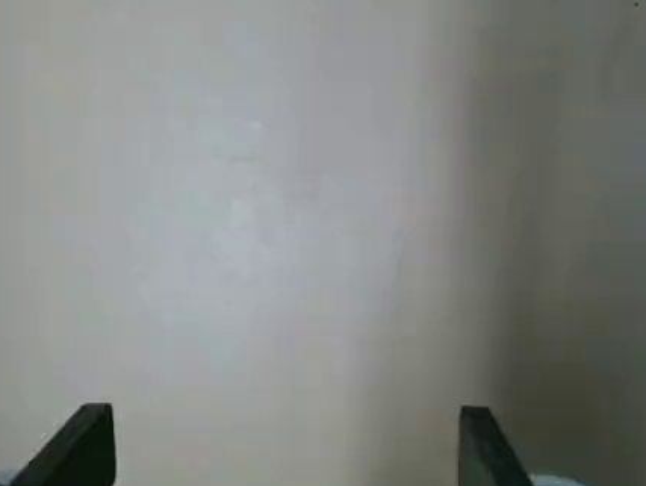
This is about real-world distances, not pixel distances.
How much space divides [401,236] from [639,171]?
8.79 inches

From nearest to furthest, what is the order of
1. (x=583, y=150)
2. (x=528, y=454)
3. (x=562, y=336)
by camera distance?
(x=583, y=150), (x=562, y=336), (x=528, y=454)

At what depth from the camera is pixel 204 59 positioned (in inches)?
20.92

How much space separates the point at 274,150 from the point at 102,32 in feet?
0.628

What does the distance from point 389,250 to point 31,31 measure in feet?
1.295

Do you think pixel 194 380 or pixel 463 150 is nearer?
pixel 463 150

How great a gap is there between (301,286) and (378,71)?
8.62 inches

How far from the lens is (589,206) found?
54.3cm

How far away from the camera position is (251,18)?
0.518m

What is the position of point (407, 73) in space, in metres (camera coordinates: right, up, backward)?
(0.076, 0.152, -0.521)

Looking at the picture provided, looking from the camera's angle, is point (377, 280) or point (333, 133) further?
point (377, 280)

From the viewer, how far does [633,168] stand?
530mm

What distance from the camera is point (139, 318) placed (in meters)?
0.610

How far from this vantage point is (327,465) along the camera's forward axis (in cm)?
64.1

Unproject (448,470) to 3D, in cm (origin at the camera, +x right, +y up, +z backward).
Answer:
(13.4, -24.1, -63.2)

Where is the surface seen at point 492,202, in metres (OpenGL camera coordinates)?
(0.159, 0.039, -0.548)

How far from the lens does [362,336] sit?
1.955 ft

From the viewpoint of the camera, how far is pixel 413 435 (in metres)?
0.623

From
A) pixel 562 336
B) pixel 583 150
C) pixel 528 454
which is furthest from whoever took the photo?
pixel 528 454

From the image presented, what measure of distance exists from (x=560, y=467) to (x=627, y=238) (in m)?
0.252

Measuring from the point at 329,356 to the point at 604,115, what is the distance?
347 mm

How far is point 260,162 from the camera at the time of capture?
0.554 meters

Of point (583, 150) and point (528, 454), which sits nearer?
point (583, 150)
